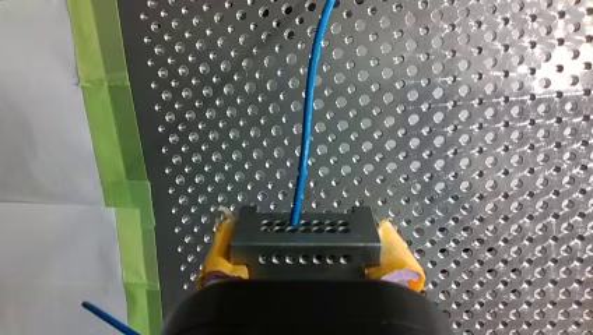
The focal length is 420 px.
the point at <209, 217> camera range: 16.2 in
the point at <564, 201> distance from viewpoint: 13.9 in
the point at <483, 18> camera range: 13.1 in
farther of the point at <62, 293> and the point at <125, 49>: the point at <62, 293>
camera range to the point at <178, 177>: 16.0 in
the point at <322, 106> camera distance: 14.4 in
